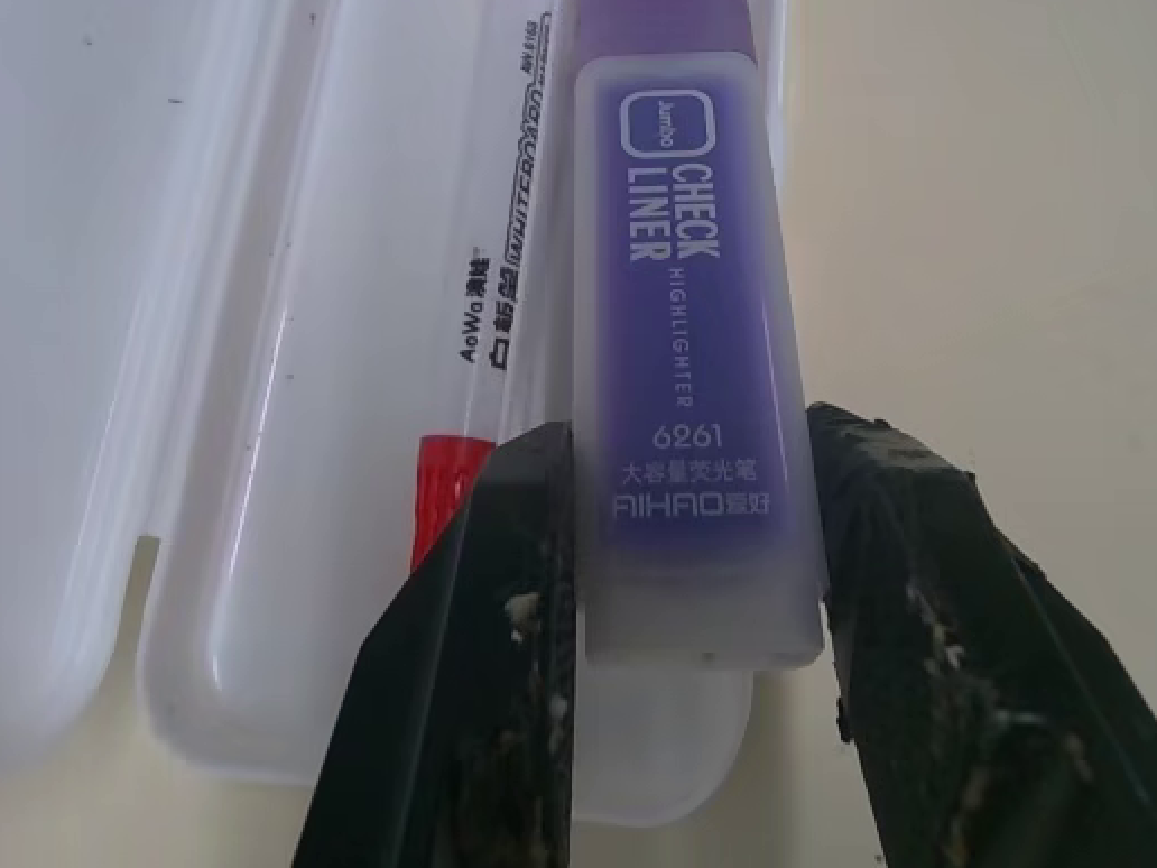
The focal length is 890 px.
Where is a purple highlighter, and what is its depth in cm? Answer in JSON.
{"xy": [702, 568], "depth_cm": 8.9}
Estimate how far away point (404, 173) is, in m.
0.175
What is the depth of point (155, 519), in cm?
15.0
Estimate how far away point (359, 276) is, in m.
0.169
